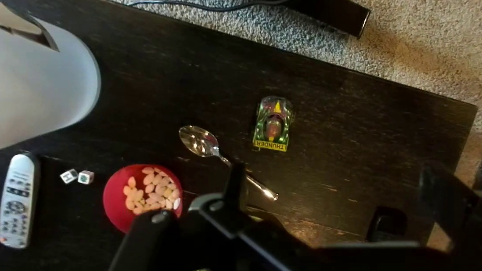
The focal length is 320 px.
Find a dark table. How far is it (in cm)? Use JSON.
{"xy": [364, 120], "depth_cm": 52.6}
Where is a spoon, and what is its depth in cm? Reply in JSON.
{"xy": [199, 140], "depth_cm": 51.2}
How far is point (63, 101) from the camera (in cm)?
43.7
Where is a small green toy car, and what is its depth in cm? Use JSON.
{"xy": [272, 124], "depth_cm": 48.1}
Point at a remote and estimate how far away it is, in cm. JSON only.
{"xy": [17, 201], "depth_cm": 52.0}
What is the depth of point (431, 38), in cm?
88.8
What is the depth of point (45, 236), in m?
0.556
